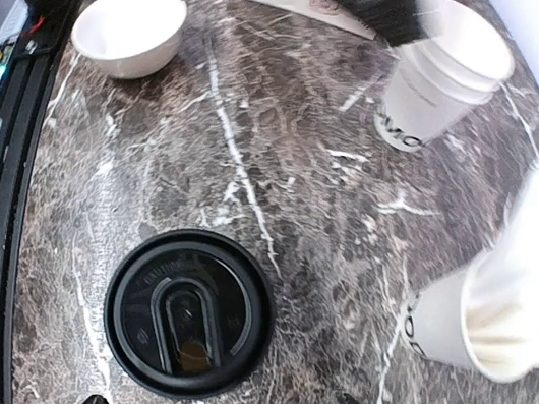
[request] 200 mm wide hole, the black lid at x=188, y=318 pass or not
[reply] yes
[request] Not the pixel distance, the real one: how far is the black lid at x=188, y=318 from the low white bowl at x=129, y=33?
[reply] About 330 mm, straight-line.
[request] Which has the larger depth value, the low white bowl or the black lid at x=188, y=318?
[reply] the low white bowl
